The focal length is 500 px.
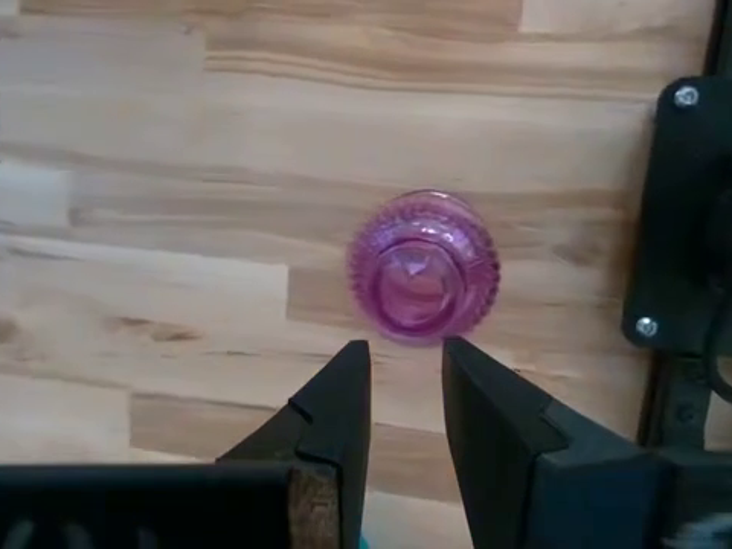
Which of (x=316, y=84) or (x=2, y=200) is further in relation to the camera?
(x=2, y=200)

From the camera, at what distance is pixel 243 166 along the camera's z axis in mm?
282

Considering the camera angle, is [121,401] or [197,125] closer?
[197,125]

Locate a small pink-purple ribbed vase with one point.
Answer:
(423,285)

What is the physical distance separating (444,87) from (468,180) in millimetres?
50

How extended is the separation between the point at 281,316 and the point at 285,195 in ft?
0.232

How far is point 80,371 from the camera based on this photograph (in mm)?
320

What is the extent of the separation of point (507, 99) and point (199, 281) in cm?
20.2

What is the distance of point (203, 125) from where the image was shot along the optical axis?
0.282 metres

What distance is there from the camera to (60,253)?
0.309 metres

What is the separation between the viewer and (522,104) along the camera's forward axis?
255mm

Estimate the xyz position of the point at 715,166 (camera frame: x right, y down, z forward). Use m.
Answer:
(0.157, -0.048, 0.223)

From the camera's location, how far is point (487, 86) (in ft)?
0.841

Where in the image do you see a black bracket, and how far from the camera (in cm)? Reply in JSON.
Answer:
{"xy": [731, 229], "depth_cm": 20.1}

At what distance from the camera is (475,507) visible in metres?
0.082

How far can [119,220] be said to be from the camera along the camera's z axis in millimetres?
299

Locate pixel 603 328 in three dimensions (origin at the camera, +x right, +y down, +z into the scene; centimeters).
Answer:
(12.7, 2.9, 26.5)

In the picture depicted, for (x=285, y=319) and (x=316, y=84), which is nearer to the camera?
(x=316, y=84)

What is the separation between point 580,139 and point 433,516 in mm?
229
